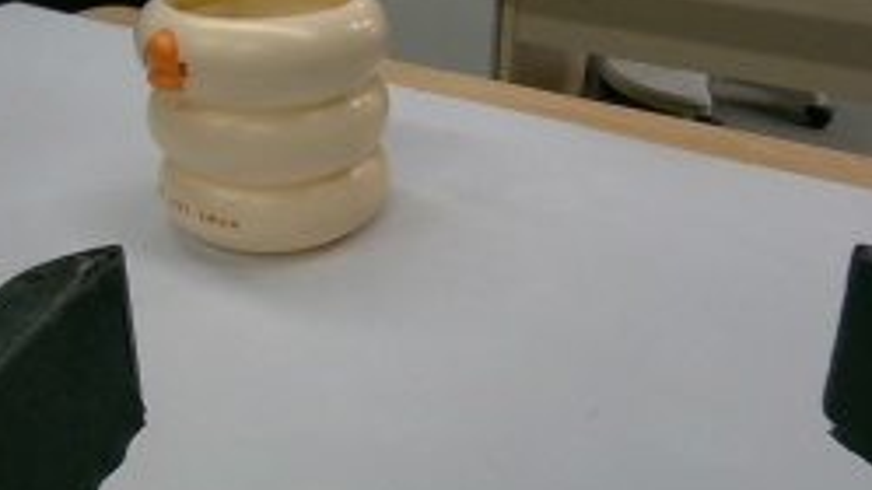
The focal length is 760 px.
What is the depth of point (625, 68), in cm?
198.6
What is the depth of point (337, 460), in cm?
22.7
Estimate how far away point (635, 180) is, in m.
0.388
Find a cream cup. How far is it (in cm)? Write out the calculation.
Location: (239, 148)
Edge pixels: (157, 142), (384, 127)
Span in pixels = sqrt((384 - 157)^2 + (142 - 127)^2) = 227 px
True span: about 9.2 cm
Depth = focal length * true span / span in pixels = 760 * 9.2 / 227 = 30.8 cm
